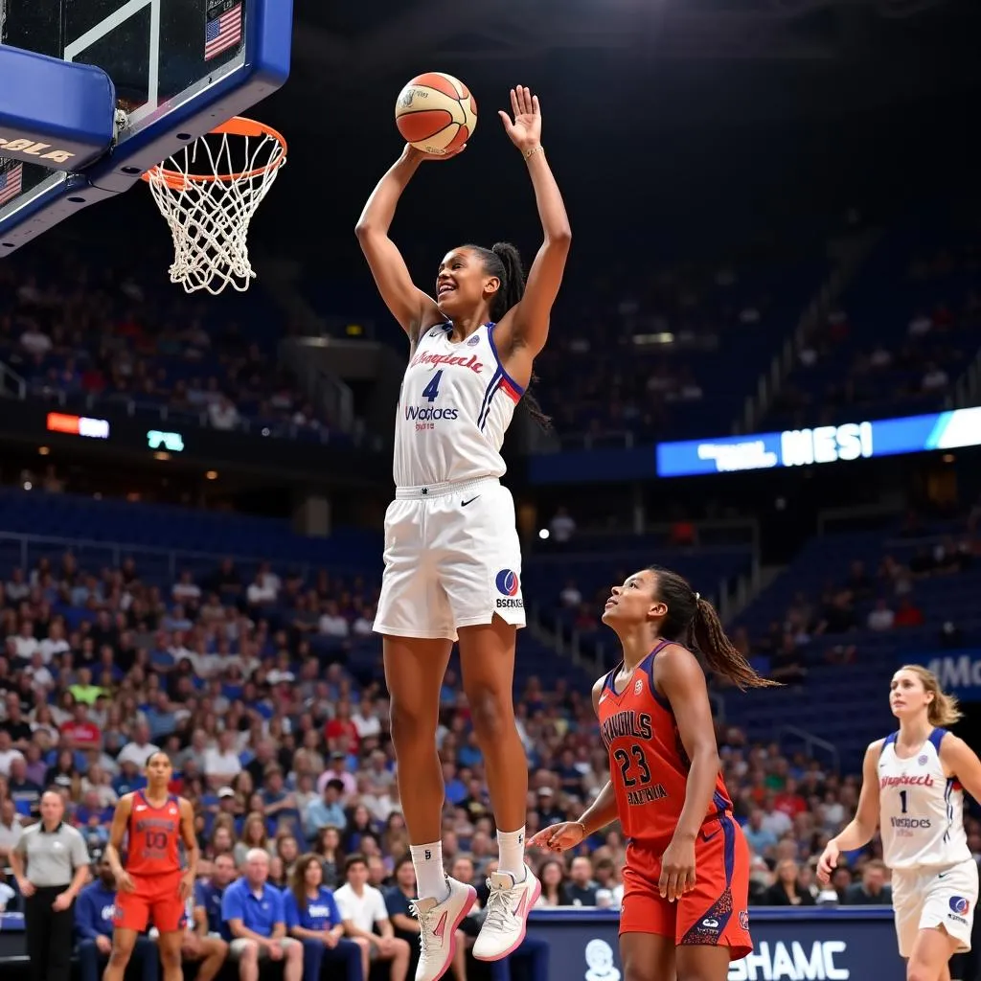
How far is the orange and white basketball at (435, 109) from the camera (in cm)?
555.9
